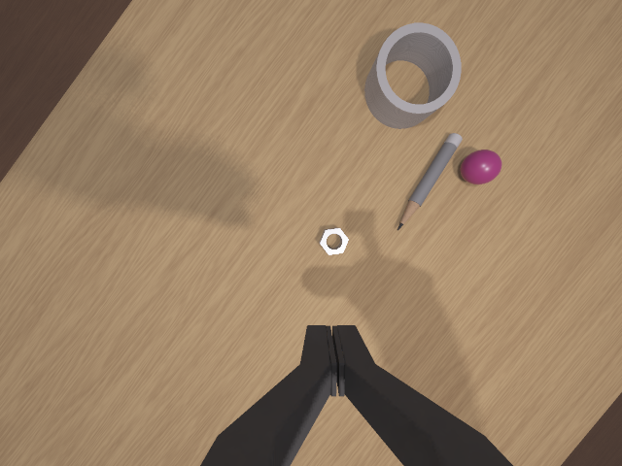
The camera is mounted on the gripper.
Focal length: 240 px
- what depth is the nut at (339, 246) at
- Roughly 31.2 centimetres from the viewpoint.
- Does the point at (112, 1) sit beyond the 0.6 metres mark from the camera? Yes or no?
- yes
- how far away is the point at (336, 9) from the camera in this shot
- Looks like 30.1 centimetres.
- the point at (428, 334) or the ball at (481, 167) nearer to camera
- Going with the ball at (481, 167).
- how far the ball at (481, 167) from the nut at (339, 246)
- Roughly 19.2 centimetres in a straight line.
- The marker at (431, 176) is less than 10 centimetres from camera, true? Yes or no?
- no
